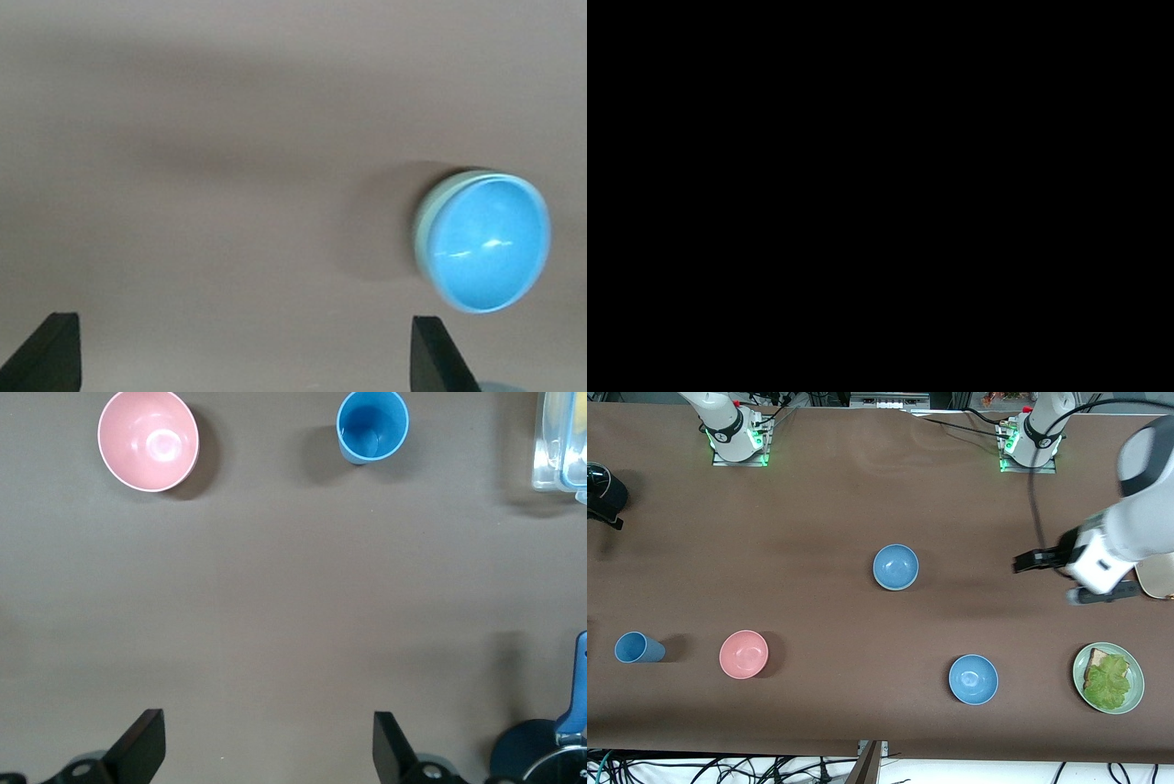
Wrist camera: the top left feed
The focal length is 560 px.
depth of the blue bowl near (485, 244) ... 60 cm
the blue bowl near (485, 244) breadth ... 15 cm
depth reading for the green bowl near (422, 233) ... 57 cm
